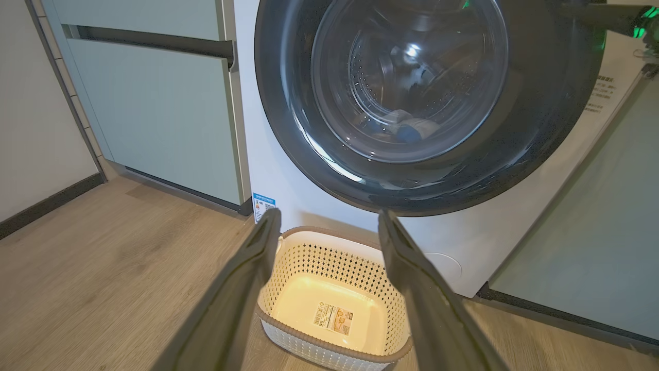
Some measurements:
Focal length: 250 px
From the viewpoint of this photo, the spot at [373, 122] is 47 cm away.
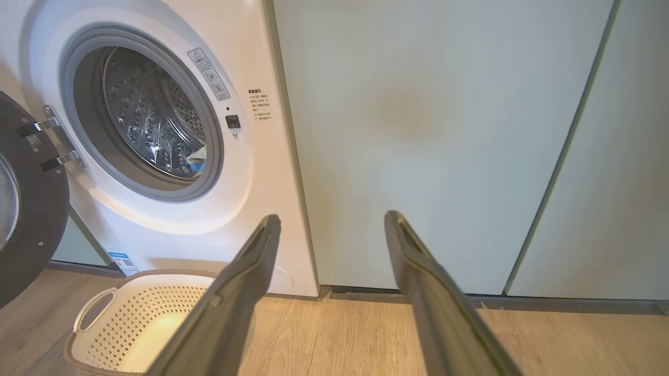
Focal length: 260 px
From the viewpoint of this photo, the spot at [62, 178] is 51 cm away.
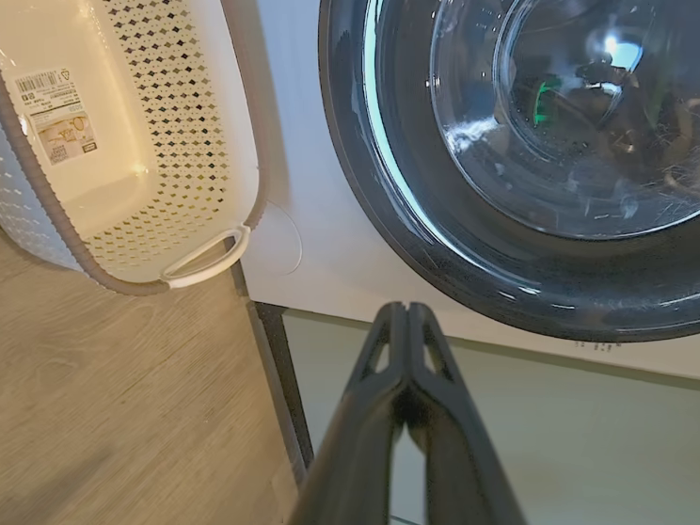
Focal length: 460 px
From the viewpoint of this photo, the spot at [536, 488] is 62 cm away.
